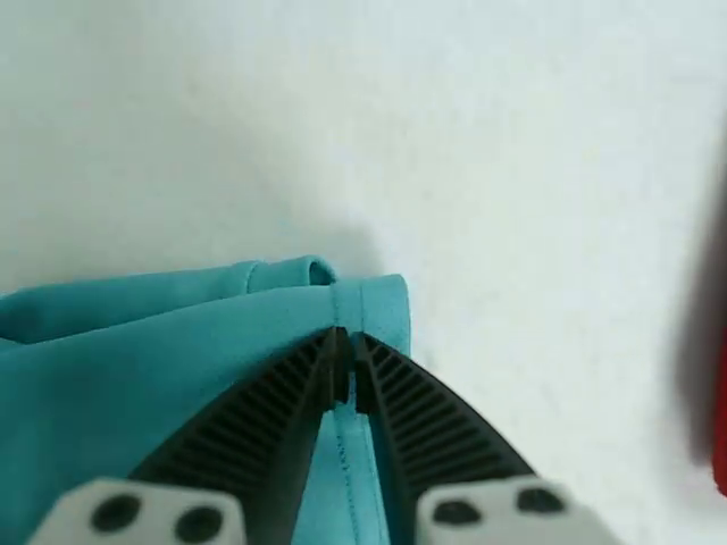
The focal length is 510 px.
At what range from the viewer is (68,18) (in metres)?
0.146

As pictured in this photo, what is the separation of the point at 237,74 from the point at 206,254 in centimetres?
5.4

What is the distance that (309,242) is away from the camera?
0.156 meters

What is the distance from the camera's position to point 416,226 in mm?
153

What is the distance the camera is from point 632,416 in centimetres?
16.2

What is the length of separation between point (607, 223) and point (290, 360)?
9.8 cm

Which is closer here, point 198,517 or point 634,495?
point 198,517

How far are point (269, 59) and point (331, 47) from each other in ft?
0.058

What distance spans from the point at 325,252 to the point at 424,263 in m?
0.030

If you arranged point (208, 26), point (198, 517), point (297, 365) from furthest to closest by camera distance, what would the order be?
point (208, 26)
point (297, 365)
point (198, 517)

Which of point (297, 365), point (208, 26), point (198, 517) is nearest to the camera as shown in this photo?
point (198, 517)

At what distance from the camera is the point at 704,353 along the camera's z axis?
0.156 metres

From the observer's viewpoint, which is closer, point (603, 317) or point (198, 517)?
point (198, 517)

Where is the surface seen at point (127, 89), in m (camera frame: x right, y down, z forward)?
(-0.071, -0.053, 0.149)

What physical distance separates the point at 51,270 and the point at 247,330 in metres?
0.078

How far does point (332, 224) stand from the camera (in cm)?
15.4

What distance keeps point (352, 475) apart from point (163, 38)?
132 millimetres

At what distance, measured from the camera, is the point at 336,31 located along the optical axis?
0.142 meters

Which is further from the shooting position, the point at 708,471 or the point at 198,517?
the point at 708,471

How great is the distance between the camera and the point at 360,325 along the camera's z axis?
0.437ft

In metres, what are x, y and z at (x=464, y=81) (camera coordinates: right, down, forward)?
(0.025, -0.053, 0.143)

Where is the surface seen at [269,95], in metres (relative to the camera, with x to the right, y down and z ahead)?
(-0.030, -0.051, 0.147)

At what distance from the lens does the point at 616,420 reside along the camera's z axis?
0.534 ft
